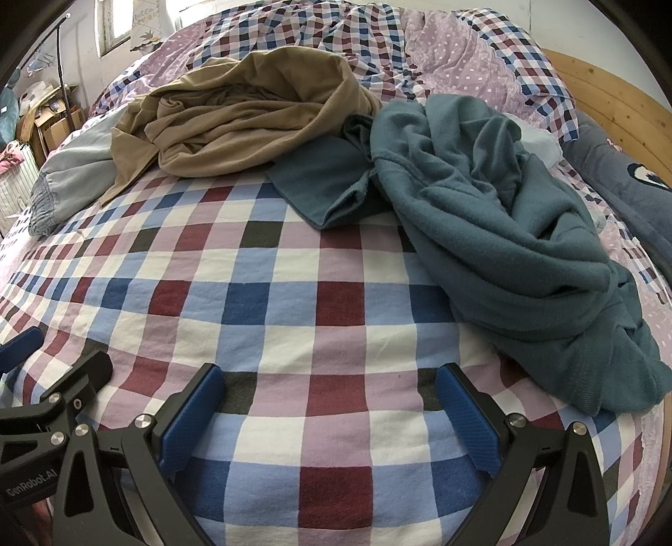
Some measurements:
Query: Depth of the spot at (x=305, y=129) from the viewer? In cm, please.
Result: About 16.5 centimeters.
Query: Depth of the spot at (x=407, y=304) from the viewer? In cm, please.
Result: About 13.1 centimeters.
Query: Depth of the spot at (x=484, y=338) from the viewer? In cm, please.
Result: About 11.8 centimeters.
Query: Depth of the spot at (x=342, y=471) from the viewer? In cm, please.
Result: About 7.8 centimeters.
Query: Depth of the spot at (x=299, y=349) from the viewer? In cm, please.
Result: About 11.6 centimeters.
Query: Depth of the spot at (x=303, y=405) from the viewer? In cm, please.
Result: About 9.7 centimeters.
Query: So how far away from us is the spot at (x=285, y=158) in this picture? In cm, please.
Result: About 18.6 centimeters.
